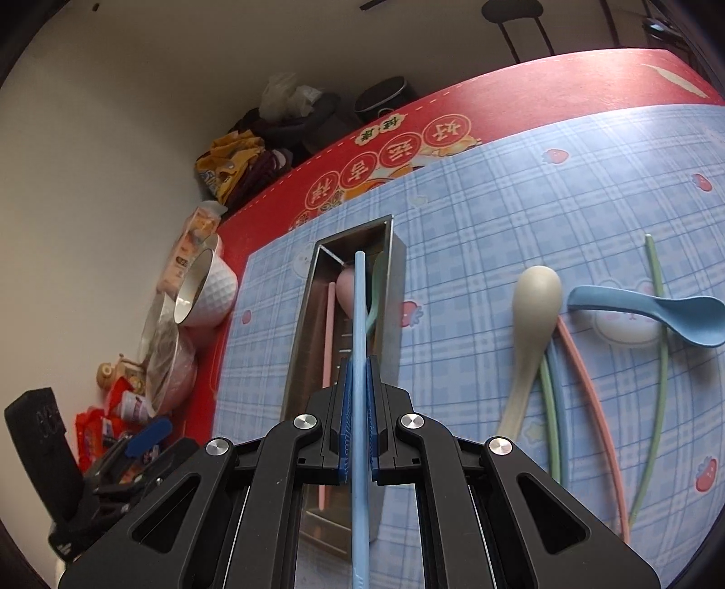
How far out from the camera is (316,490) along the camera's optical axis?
21.3 centimetres

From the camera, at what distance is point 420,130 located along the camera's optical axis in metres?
0.341

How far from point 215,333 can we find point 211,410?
0.478 ft

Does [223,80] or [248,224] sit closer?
[248,224]

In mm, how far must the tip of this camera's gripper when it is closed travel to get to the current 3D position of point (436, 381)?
93

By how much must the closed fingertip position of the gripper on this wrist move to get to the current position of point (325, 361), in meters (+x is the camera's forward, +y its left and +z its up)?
(0.131, 0.031, -0.021)

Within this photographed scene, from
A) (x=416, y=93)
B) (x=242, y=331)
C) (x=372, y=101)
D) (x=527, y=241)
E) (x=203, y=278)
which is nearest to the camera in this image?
(x=527, y=241)

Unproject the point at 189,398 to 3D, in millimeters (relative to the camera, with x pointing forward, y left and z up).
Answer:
(435, 316, -184)

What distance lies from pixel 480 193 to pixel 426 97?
0.278 m

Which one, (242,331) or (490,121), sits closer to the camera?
(490,121)

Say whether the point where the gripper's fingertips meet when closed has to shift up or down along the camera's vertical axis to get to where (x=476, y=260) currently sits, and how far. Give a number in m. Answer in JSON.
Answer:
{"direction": "up", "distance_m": 0.070}

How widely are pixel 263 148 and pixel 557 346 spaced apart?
947mm

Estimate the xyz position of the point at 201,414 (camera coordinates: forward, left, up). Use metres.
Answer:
(0.388, 0.261, -0.190)

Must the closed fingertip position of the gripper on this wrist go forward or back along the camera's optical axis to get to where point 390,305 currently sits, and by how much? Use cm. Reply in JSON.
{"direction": "forward", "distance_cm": 8.9}

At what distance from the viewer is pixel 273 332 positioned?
1.129 feet

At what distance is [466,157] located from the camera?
0.268m

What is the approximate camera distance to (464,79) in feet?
2.621

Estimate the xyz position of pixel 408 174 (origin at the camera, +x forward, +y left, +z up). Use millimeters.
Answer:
(314, -62, 155)

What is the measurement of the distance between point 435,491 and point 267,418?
0.282 metres

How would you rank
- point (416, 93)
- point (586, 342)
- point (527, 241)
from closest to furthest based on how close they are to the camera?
point (586, 342) < point (527, 241) < point (416, 93)

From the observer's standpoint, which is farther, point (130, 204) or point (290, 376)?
point (130, 204)

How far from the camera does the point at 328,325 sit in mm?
271

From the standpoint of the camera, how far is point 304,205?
44.1 centimetres

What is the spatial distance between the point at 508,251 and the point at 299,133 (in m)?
0.883

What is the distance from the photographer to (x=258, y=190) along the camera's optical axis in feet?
2.429

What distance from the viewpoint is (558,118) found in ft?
0.676

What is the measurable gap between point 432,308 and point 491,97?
32.4cm
